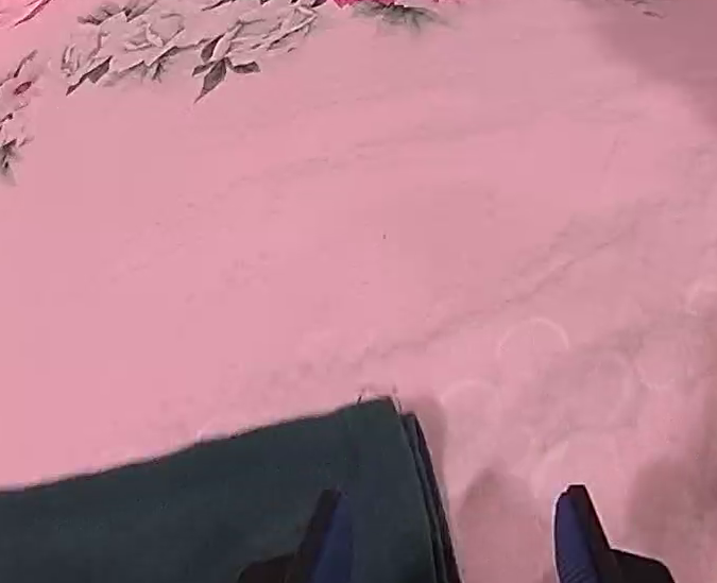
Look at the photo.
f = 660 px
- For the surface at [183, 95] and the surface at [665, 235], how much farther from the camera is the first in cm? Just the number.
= 12.6
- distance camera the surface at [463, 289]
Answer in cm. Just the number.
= 21.9
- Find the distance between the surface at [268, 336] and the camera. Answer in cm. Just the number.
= 22.5
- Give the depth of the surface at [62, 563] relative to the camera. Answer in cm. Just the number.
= 17.6
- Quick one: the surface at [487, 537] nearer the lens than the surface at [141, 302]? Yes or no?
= yes
